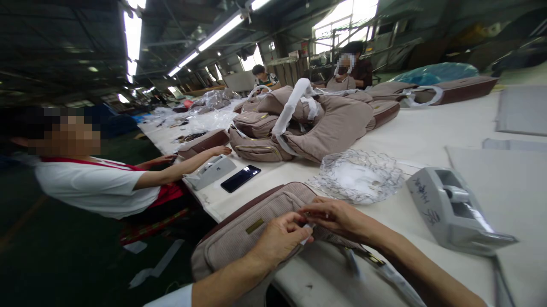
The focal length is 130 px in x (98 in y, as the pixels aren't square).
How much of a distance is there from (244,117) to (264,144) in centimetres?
28.0

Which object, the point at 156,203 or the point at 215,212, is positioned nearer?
the point at 215,212

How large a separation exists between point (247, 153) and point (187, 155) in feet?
1.303

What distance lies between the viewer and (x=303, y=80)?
0.367 meters

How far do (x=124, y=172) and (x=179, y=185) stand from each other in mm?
378

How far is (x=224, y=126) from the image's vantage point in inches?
39.48

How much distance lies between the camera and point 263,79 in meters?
2.014

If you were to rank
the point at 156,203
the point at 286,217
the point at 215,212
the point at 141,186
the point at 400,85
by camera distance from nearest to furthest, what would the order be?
the point at 286,217 < the point at 215,212 < the point at 141,186 < the point at 156,203 < the point at 400,85

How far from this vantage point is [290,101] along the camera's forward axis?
0.342 meters

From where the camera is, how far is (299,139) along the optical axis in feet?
1.635

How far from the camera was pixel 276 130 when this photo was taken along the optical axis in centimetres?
41.8

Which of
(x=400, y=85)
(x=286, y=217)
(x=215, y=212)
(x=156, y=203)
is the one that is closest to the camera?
(x=286, y=217)

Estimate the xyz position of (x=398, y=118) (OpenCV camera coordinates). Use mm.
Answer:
(692, -248, 743)

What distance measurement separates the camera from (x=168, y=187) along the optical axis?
0.794 m

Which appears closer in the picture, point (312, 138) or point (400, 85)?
point (312, 138)

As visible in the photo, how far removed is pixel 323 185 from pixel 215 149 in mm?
543

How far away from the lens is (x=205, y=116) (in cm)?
119.3

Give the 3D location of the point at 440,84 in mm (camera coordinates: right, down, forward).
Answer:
(1002, -542, 802)

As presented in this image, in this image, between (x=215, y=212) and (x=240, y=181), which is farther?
(x=240, y=181)

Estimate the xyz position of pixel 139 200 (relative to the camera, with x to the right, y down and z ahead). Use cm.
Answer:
(-66.8, 31.8, 65.7)

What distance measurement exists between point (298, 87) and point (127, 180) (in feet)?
2.446

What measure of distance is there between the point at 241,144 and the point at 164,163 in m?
0.616

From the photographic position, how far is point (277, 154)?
0.571 m
